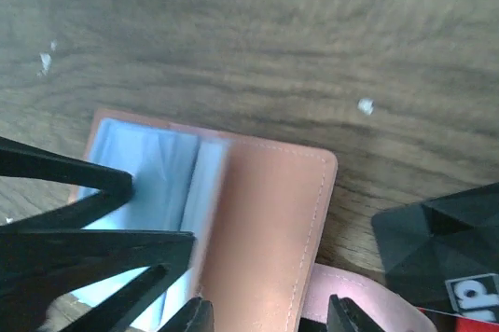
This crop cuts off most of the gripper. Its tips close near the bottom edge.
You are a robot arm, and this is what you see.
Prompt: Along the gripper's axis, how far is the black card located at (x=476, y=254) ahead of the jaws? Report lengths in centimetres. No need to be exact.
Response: Roughly 3 centimetres

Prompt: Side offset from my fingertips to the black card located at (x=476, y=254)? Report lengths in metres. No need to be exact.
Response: 0.07 metres right

